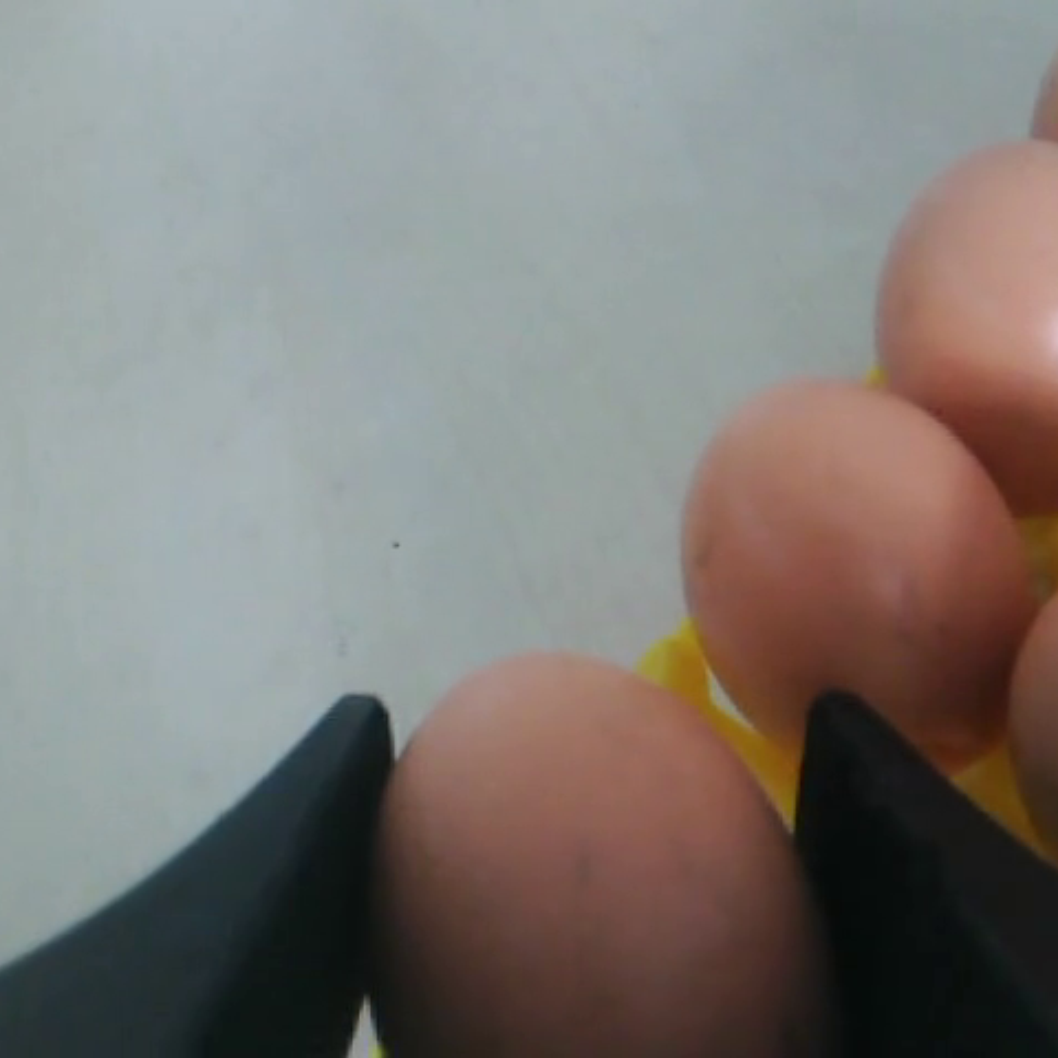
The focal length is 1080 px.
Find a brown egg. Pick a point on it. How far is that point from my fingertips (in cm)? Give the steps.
Where the fingertips would meet: pixel (602, 774), depth ≈ 12.0 cm
Brown egg: pixel (589, 871), depth ≈ 9.3 cm
Forward = object depth − fingertip depth = 9.3 − 12.0 = -2.7 cm
Right of the fingertips ≈ -0.1 cm
Down from the fingertips ≈ 0.1 cm
Distance = √(forward² + right² + down²) = √((-2.7)² + (-0.1)² + 0.1²) = 2.7 cm
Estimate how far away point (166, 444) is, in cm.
31.9
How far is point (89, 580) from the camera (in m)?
0.292
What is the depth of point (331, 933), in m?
0.094
